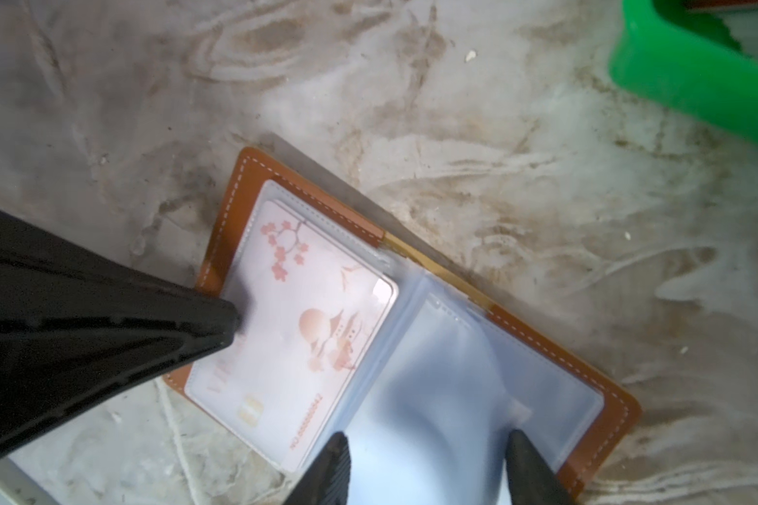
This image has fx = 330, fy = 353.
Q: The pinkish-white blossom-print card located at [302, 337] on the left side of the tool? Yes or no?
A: Yes
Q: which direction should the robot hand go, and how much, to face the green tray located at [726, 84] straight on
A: Right: 6.1 centimetres and up: 8.8 centimetres
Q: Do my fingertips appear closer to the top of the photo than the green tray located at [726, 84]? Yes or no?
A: No
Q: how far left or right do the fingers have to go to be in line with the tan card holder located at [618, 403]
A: Right: 6.6 centimetres
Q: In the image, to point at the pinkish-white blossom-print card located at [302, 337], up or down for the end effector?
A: Up
